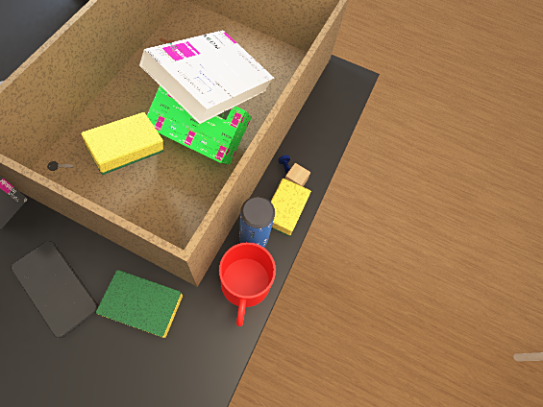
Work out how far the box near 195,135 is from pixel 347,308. 1.152 metres.
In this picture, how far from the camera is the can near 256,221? 0.568 metres.
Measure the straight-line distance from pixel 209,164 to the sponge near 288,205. 0.181 metres.
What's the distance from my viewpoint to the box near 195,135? 0.689 metres.
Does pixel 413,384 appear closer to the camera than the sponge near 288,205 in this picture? No.
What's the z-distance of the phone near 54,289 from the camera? 0.620 metres.
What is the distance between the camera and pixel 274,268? 0.587 metres.
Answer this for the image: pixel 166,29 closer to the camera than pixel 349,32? Yes.
